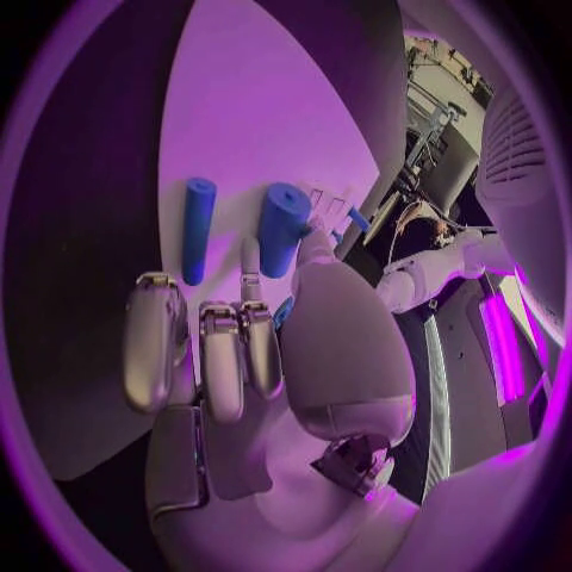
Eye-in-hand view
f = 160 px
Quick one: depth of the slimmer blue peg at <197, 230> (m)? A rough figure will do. ~0.07 metres
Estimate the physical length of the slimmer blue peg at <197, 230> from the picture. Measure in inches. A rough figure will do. ~2 inches
